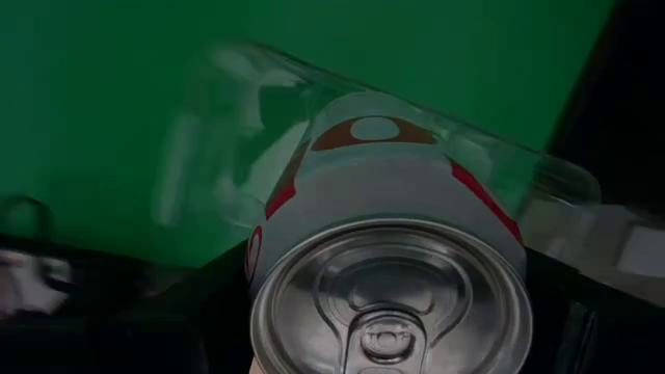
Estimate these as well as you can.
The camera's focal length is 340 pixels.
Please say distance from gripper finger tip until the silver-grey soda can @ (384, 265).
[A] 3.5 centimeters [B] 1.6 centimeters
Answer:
A
